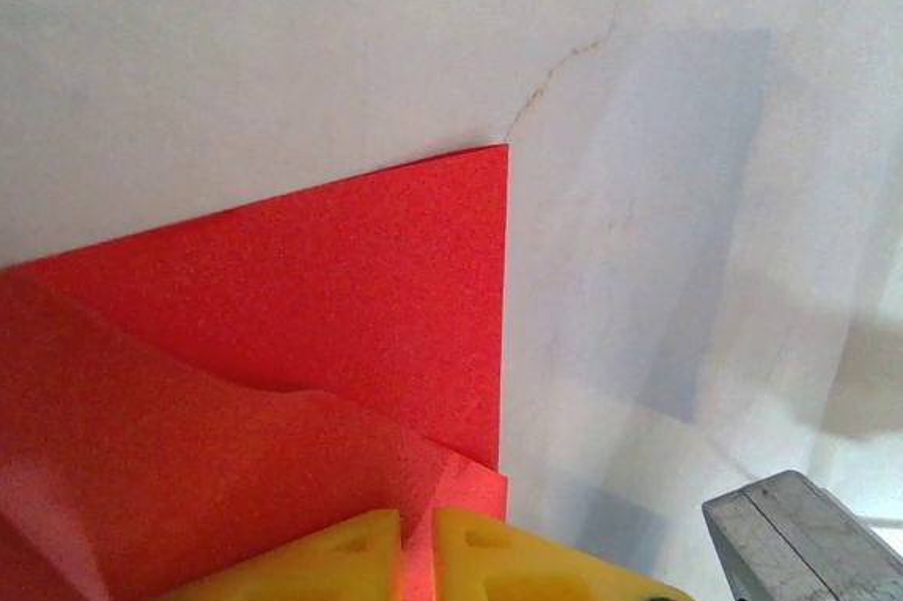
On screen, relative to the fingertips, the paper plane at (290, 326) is higher.
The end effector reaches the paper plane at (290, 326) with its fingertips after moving 1.4 cm to the left, 3.9 cm up and 0.6 cm back.
